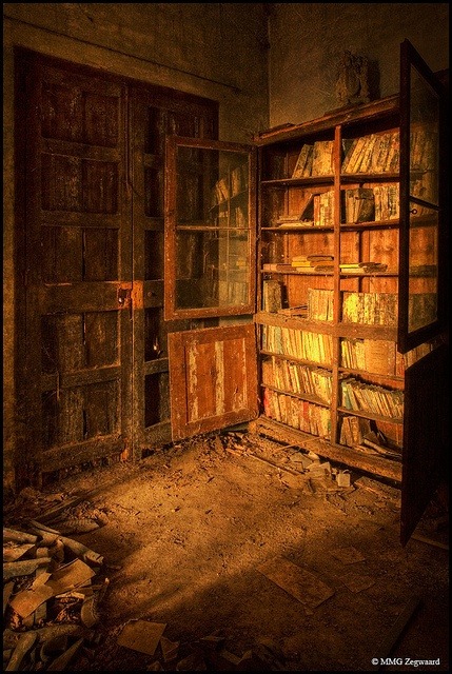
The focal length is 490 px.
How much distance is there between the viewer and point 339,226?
425 centimetres

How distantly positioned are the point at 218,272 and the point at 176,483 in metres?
2.13

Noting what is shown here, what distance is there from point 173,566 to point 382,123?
3.96 metres

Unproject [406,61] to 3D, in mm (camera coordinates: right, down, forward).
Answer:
(965, -1475, 2619)

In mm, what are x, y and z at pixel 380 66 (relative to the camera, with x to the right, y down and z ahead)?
(1378, -2404, 4352)

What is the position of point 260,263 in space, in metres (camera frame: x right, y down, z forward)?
(0.36, -0.76, 5.05)

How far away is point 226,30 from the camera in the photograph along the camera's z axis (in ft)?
16.0

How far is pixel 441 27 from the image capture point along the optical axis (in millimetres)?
3879

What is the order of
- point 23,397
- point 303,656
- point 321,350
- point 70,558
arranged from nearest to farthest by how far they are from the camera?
1. point 303,656
2. point 70,558
3. point 23,397
4. point 321,350

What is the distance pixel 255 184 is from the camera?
4.82m

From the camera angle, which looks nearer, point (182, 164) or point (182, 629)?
point (182, 629)

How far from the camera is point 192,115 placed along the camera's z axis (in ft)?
15.5

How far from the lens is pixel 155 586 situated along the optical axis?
2.83 meters

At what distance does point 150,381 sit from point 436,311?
260 centimetres

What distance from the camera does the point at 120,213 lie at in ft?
13.9

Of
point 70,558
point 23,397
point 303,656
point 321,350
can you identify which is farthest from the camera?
point 321,350

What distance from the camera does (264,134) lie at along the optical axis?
16.1 ft

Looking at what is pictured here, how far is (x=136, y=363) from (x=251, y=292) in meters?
1.37

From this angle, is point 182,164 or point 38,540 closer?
point 38,540

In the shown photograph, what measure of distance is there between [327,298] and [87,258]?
213 cm

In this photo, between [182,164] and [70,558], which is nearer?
[70,558]

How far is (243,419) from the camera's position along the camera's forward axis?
496 cm

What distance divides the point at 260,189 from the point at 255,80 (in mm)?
1286
